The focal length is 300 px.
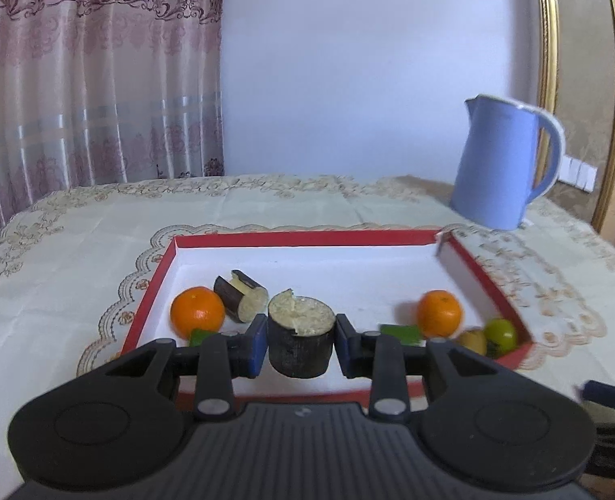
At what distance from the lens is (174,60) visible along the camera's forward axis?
0.88 metres

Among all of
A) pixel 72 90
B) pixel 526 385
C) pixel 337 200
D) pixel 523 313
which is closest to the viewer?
pixel 526 385

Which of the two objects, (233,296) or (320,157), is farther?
(320,157)

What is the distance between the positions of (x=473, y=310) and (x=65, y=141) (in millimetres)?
947

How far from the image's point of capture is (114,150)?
747 mm

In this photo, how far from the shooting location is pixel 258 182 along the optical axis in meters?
0.55

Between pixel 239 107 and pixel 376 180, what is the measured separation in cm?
79.2

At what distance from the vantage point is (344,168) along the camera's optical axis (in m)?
1.13

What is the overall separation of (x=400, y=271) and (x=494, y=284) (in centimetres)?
10.4

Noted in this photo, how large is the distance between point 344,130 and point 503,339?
100.3cm

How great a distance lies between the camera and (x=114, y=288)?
0.27 metres

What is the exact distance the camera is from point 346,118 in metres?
1.03

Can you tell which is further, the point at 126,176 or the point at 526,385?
the point at 126,176

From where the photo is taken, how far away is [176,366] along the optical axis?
0.281 ft

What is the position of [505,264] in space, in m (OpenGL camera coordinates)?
(0.270, -0.020, -0.347)

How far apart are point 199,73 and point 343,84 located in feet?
1.91

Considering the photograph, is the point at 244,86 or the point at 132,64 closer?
the point at 132,64

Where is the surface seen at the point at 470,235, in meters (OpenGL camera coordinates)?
(0.254, 0.022, -0.419)

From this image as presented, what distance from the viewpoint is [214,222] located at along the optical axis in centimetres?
40.5

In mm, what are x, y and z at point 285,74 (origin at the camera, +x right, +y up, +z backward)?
(-84, 670, -1006)

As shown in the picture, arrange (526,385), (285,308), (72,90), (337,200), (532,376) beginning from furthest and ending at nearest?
(72,90), (337,200), (532,376), (285,308), (526,385)

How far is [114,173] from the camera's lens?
780 millimetres

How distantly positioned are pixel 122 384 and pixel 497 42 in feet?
3.91
